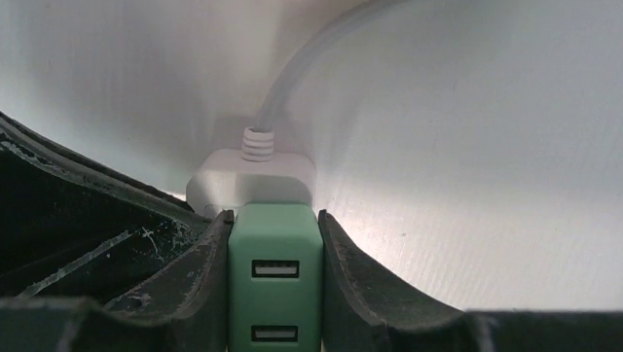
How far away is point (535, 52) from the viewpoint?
16.2 centimetres

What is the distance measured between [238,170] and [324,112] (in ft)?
0.149

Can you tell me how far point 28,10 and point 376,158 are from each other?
0.497ft

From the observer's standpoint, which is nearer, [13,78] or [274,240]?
[274,240]

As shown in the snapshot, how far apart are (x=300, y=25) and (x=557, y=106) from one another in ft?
0.342

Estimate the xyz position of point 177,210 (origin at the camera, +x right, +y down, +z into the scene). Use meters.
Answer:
(-0.045, 0.012, 0.139)

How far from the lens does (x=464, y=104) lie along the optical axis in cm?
16.8

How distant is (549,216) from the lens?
0.597 feet

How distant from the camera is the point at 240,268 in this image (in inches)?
4.41

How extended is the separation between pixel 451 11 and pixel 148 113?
0.409 feet

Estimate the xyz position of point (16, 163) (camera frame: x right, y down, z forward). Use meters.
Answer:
(-0.070, -0.003, 0.094)

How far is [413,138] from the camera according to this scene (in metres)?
0.172

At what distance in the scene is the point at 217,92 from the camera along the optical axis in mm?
167

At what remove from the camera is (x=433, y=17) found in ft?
0.519

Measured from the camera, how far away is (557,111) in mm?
169

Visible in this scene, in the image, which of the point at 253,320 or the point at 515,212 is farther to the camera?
the point at 515,212

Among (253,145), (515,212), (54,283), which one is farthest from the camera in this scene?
(515,212)

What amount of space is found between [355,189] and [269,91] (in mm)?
54

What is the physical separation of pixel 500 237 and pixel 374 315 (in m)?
0.135

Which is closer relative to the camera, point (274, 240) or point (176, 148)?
point (274, 240)

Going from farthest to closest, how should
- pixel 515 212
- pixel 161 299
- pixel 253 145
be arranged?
pixel 515 212 → pixel 253 145 → pixel 161 299

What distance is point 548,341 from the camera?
34mm

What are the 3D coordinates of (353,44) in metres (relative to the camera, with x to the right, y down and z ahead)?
(0.016, -0.050, 0.161)
